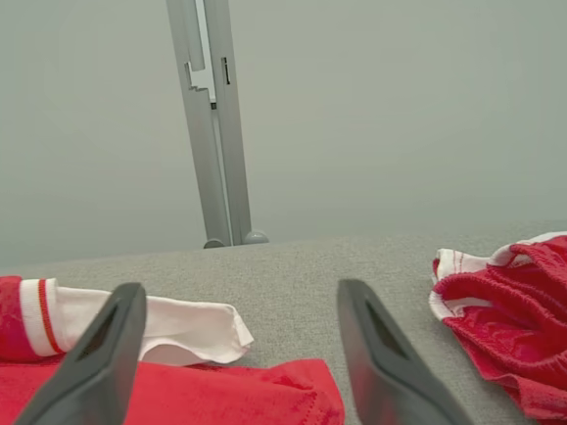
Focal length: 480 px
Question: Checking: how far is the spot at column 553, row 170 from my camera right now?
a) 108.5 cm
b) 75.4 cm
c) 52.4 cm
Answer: b

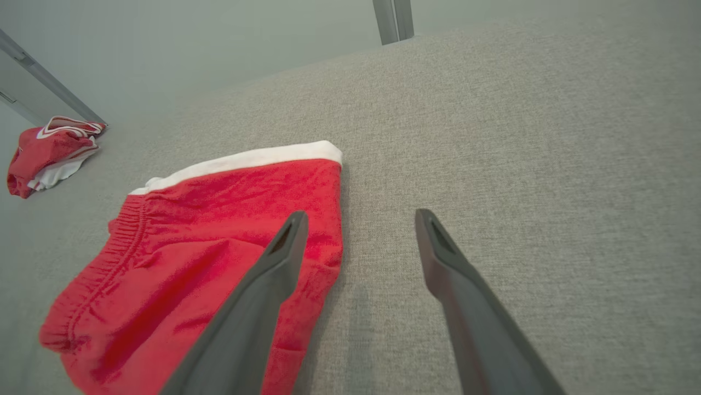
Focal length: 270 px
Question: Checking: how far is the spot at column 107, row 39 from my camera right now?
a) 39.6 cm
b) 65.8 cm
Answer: b

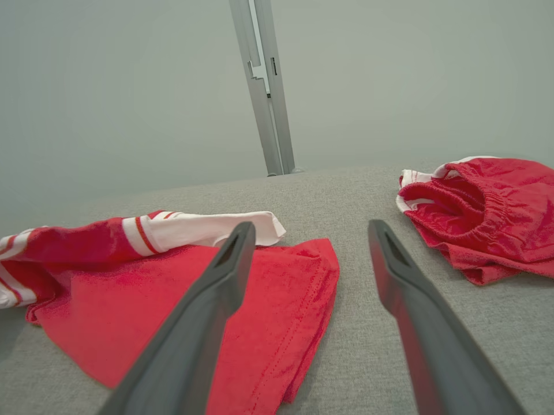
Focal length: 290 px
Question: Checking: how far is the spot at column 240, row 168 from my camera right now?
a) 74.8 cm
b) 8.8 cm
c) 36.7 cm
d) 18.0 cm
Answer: a

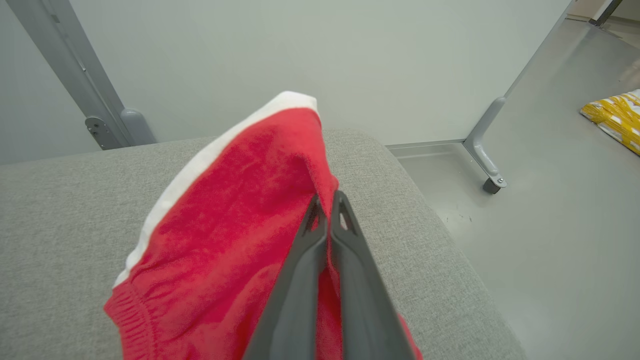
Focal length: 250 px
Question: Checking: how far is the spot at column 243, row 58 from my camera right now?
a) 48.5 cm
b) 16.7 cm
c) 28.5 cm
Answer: a

